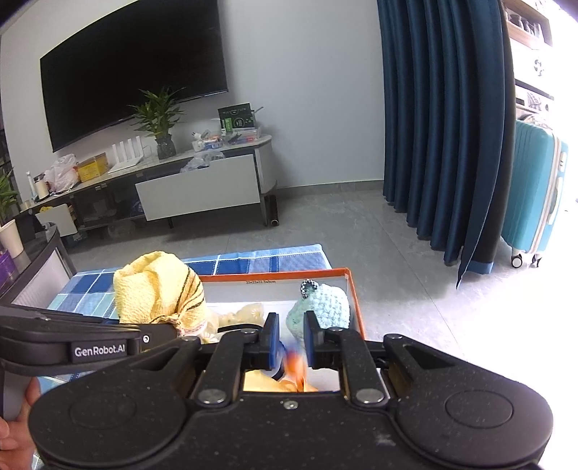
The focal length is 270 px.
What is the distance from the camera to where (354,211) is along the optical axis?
1.487 m

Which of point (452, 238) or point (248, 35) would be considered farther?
point (248, 35)

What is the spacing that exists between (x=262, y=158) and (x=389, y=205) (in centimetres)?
79.4

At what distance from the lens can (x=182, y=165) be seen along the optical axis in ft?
3.948

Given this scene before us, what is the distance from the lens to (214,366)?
0.069 m

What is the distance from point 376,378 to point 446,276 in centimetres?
105.4

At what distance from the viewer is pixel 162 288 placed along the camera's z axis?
17.9 cm

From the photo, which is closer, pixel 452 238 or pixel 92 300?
pixel 92 300

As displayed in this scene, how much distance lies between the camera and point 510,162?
0.625m

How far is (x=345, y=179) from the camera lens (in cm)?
166.0

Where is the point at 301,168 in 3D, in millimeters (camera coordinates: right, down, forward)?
(66, -524, 1614)

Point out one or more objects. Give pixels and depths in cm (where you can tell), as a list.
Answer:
- wall television [133, 68]: 109.1 cm
- teal suitcase [538, 195]
- potted plant [158, 122]: 118.7 cm
- blurred blue-and-orange knitted toy [293, 363]

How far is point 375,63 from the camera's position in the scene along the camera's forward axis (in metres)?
1.251

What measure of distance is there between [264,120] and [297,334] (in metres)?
1.463

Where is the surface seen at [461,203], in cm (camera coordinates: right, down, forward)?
(62.7, -18.3, 83.7)

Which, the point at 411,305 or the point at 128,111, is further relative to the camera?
the point at 128,111

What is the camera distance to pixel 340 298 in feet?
0.887

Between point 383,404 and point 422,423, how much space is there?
1.2 cm
